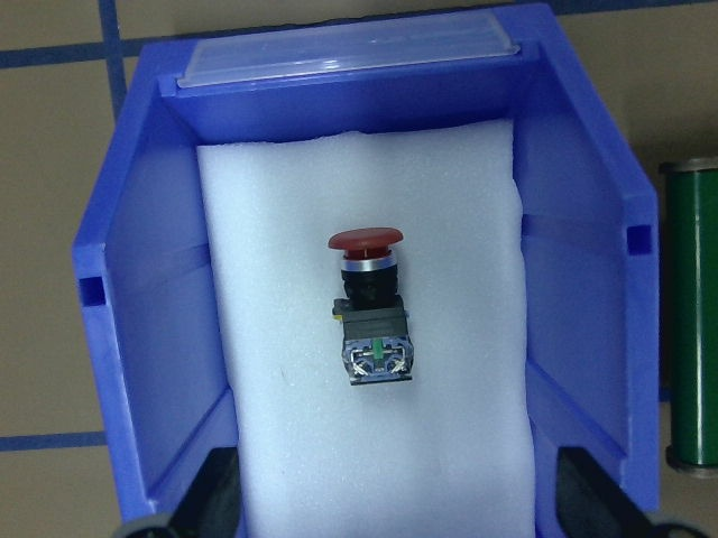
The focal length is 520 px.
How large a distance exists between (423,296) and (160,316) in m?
0.138

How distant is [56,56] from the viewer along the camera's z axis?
0.302m

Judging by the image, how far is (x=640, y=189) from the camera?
17.7 cm

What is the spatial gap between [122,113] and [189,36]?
101 mm

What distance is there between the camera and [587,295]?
0.213 meters

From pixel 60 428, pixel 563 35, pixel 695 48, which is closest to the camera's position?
pixel 563 35

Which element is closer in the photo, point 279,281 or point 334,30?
point 334,30

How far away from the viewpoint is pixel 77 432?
13.18 inches

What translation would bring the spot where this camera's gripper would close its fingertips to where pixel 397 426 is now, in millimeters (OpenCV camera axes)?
(8, 32, 140)

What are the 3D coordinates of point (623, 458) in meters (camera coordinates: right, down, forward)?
(0.096, 0.069, 0.191)

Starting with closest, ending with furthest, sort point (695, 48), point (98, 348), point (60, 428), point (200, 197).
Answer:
point (98, 348) < point (200, 197) < point (695, 48) < point (60, 428)

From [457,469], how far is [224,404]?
0.139m

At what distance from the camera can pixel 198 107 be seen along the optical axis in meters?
0.250

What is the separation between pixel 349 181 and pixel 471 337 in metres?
0.111

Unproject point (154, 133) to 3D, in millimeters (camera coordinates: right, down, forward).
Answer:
(-92, -61, 230)

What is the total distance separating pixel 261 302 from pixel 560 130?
174 mm

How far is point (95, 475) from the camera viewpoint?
0.339 m

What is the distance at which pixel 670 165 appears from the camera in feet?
0.816

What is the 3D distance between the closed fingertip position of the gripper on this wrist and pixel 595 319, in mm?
101

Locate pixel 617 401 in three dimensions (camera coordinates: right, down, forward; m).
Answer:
(0.096, 0.049, 0.195)

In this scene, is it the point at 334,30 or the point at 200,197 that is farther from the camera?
the point at 200,197

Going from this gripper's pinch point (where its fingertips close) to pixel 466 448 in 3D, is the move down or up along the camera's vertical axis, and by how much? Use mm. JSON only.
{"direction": "down", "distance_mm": 46}

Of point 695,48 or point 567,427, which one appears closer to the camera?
point 567,427

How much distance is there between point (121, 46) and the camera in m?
0.300

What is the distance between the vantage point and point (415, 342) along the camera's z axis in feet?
0.964

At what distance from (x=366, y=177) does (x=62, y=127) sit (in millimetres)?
185

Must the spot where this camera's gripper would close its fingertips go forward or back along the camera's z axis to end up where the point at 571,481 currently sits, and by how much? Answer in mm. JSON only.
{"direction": "back", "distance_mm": 26}
